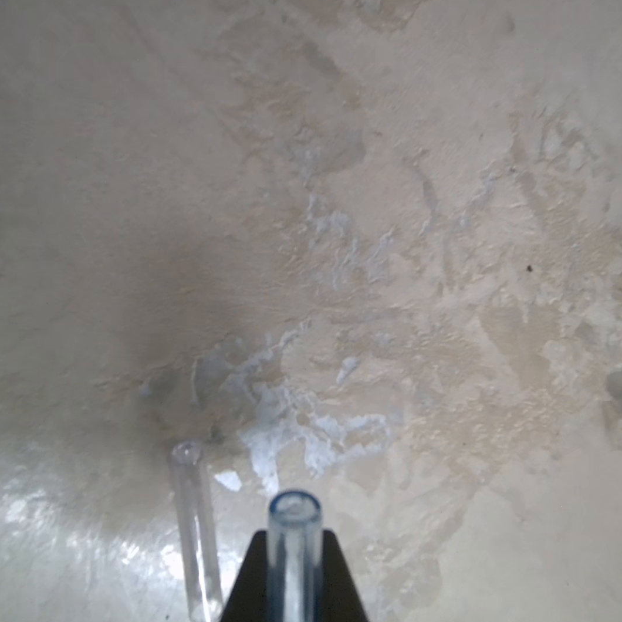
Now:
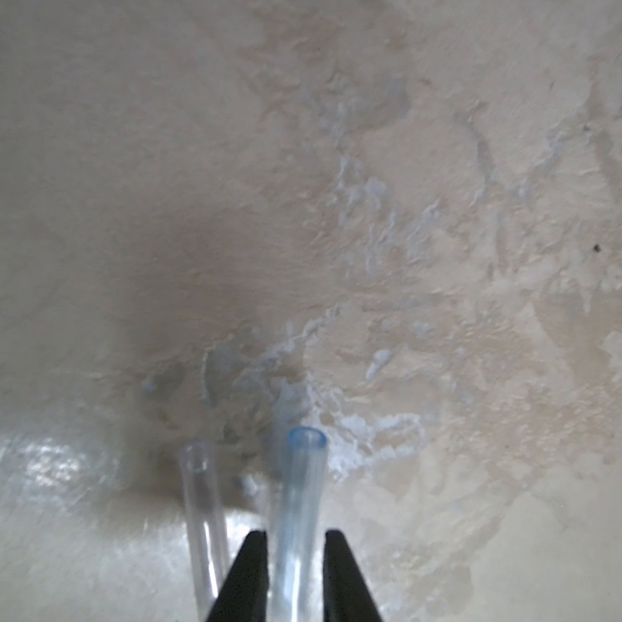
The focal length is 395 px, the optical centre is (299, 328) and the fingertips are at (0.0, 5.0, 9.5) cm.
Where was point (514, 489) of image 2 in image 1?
[473, 484]
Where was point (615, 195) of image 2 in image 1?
[541, 224]
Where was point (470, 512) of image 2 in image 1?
[435, 506]
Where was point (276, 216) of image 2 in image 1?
[255, 243]
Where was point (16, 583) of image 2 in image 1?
[18, 578]
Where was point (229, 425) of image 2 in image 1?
[216, 426]
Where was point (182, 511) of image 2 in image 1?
[173, 507]
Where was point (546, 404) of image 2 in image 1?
[496, 405]
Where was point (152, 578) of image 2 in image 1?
[145, 573]
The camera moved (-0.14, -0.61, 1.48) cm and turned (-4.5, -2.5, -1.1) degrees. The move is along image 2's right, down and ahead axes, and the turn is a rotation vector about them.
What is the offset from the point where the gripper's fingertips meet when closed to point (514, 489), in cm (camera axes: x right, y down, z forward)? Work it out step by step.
Same point in image 1: (473, 484)
Lens distortion: small
Corrected for the turn = (473, 484) rotated by (4.5, 2.5, 1.1) degrees = (486, 455)
Parallax in y = 455 - 489 = -34 px
Pixels from centre = 455 - 328 = 127 px
Depth = (focal length · move down - pixels from centre · move ahead) / parallax = (395 · (-0.61) - 127 · 1.48) / (-34) = (-240.95 - 187.96) / (-34) = -428.91 / (-34) = 12.6 cm
Right of the camera ≈ 6.9 cm
Down from the camera ≈ 4.8 cm
Offset = (right, down, depth) - fingertips = (6.9, 4.8, 12.6) - (0.0, 5.0, 9.5) = (6.9, -0.2, 3.1) cm
Is that point where the fingertips would close? no
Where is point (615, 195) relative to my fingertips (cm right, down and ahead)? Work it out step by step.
Same point in image 1: (541, 224)
Lens distortion: small
Corrected for the turn = (541, 224) rotated by (4.5, 2.5, 1.1) degrees = (574, 192)
Parallax in x = 574 - 615 = -41 px
Pixels from centre = 574 - 299 = 275 px
Depth = (focal length · move right - pixels from centre · move ahead) / parallax = (395 · (-0.14) - 275 · 1.48) / (-41) = (-55.3 - 407) / (-41) = -462.3 / (-41) = 11.3 cm
Right of the camera ≈ 9.1 cm
Down from the camera ≈ -3.6 cm
Offset = (right, down, depth) - fingertips = (9.1, -3.6, 11.3) - (0.0, 5.0, 9.5) = (9.1, -8.6, 1.8) cm
Is that point where the fingertips would close? no
